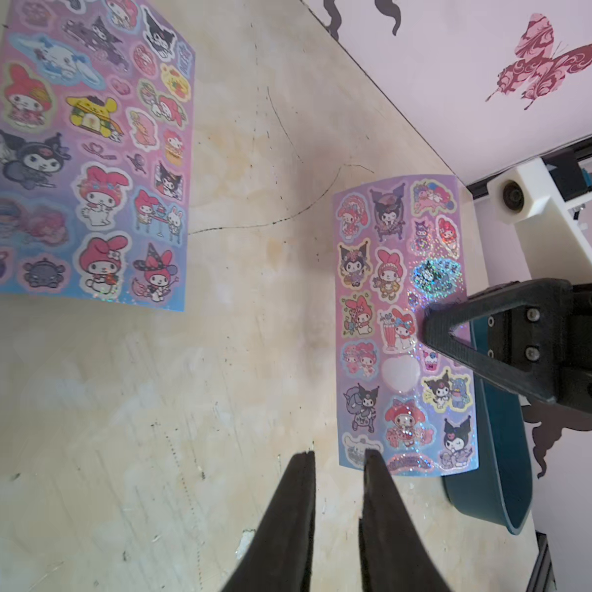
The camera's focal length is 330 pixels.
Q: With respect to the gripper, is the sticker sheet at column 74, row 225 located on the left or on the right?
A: Left, I think.
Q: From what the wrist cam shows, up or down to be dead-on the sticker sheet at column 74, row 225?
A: Camera frame says up.
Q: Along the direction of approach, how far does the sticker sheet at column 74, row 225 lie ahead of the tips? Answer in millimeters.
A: Around 79 mm to go.
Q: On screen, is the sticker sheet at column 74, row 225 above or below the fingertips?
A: In the image, the sticker sheet at column 74, row 225 is above the fingertips.
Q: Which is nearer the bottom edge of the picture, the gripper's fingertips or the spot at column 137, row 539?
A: The spot at column 137, row 539 is nearer the bottom of the picture than the gripper's fingertips.
